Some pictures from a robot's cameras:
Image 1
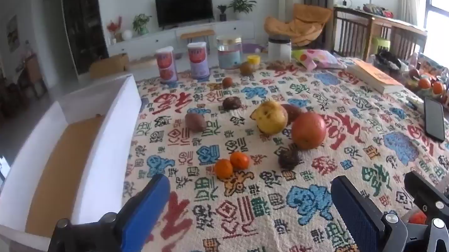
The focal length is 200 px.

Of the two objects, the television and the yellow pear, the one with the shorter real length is the yellow pear.
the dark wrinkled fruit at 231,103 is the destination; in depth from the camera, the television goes closer
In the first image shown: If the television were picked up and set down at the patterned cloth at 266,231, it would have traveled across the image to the right.
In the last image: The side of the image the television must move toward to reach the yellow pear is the right.
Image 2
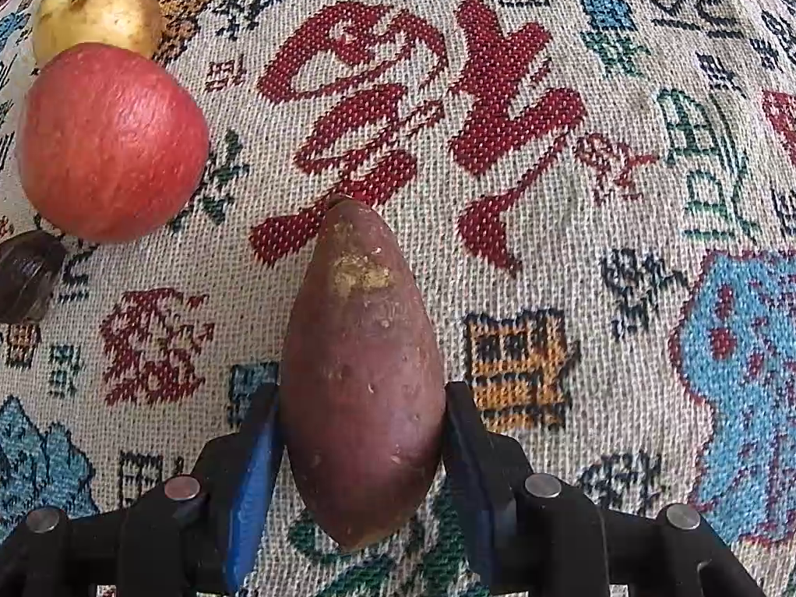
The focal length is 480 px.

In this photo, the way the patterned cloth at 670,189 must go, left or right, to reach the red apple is left.
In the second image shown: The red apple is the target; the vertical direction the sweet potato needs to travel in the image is up.
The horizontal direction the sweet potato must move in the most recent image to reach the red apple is left.
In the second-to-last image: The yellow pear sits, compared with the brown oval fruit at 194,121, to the right in the photo.
